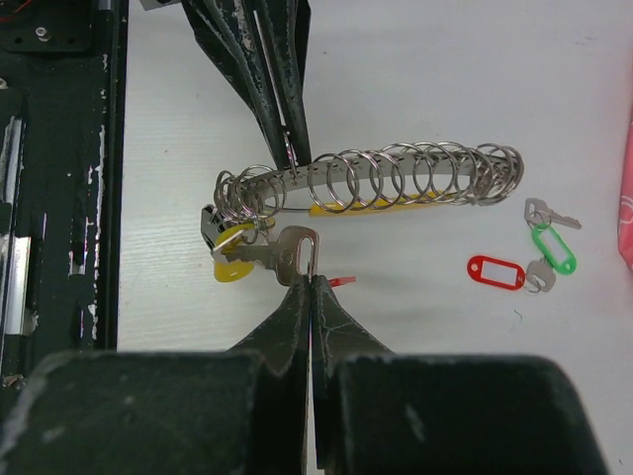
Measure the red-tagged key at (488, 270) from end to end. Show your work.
Actual size ≈ 4.7 cm
Edge pixels: (468, 265), (524, 279)
Size in the image = √((524 - 468)² + (279 - 265)²) = 58 px
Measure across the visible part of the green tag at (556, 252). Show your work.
Actual size ≈ 4.9 cm
Edge pixels: (536, 225), (572, 272)
Size in the image = √((572 - 536)² + (272 - 225)²) = 59 px
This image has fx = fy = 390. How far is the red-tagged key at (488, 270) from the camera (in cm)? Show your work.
Distance = focal length × actual size / size in the image = 390 × 4.7 / 58 = 31.6 cm
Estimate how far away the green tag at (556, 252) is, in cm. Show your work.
Distance = focal length × actual size / size in the image = 390 × 4.9 / 59 = 32.4 cm
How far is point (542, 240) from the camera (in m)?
0.324
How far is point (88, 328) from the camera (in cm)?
26.7
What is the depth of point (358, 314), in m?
0.292
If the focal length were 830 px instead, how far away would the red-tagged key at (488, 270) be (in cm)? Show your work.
Distance = focal length × actual size / size in the image = 830 × 4.7 / 58 = 67.3 cm
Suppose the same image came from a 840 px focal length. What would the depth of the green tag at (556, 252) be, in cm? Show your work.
Distance = focal length × actual size / size in the image = 840 × 4.9 / 59 = 69.8 cm
